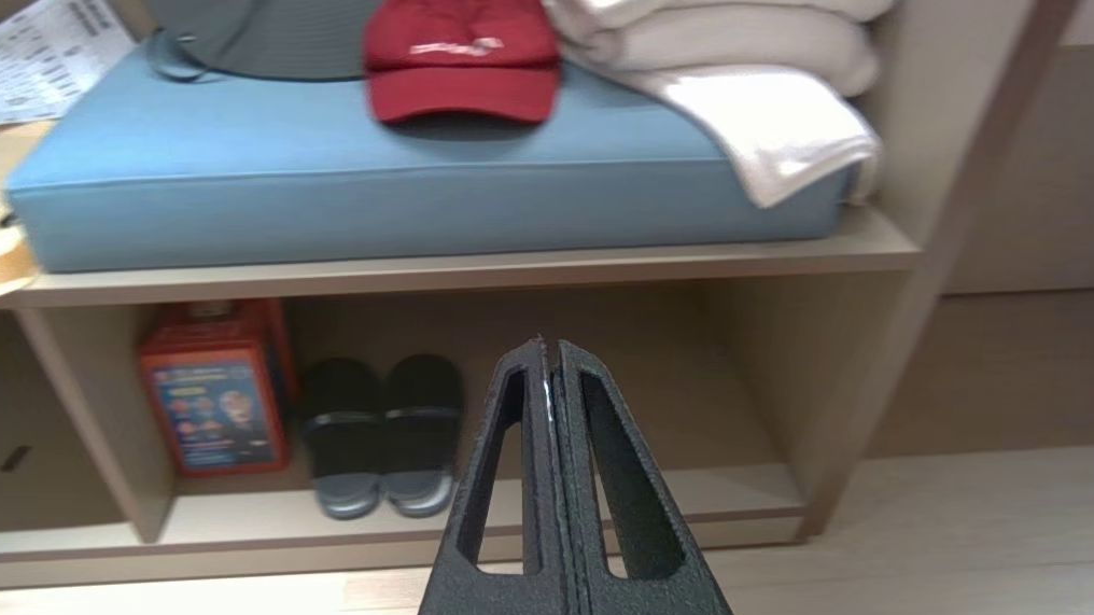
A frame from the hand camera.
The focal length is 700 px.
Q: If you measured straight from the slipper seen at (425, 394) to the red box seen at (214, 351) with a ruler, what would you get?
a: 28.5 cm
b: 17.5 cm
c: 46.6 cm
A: a
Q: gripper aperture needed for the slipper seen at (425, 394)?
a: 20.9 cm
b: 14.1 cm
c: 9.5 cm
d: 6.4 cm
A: c
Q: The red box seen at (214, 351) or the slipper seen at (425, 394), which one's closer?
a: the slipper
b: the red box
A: b
